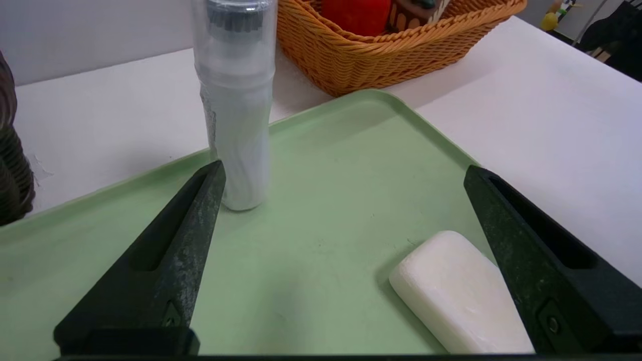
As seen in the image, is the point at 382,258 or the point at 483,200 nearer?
the point at 483,200

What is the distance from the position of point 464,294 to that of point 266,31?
0.609 ft

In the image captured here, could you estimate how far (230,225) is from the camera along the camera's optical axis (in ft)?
0.781

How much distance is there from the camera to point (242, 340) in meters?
0.191

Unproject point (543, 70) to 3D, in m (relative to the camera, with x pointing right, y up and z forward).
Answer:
(0.320, 0.161, 0.459)

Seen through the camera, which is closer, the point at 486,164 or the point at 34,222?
the point at 34,222

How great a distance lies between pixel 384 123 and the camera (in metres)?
0.333

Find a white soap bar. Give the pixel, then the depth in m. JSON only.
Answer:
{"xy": [458, 291], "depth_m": 0.199}

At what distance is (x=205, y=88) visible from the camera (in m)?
0.162

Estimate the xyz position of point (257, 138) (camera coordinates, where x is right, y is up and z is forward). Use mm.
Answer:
(-37, 26, 191)

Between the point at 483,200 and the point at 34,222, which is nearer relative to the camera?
the point at 483,200

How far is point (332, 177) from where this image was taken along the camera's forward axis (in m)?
0.280

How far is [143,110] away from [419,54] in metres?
0.287

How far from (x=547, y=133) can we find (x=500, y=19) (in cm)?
14.2

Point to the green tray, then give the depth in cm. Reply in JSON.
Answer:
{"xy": [326, 150], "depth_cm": 29.9}

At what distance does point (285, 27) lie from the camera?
33.4 centimetres

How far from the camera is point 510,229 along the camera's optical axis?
0.091m

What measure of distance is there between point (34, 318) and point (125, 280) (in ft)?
0.579

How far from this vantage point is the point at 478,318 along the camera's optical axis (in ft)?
0.623

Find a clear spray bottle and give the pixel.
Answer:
[238, 121]
